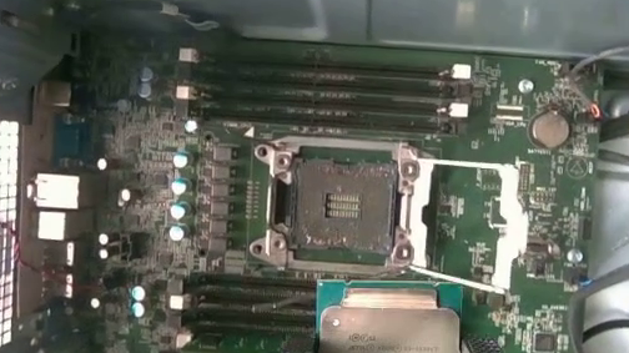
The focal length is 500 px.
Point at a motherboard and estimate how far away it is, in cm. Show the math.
Position in the image: (262, 170)
Opposite edges: (95, 233), (587, 244)
Span in the image = √((587 − 95)² + (244 − 233)²) = 492 px
Actual span ≈ 28.5 cm
Depth = focal length × actual span ÷ span in the image = 500 × 28.5 ÷ 492 = 29.0 cm
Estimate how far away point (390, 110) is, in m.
0.280
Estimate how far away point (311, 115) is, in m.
0.283
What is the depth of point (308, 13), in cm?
22.7
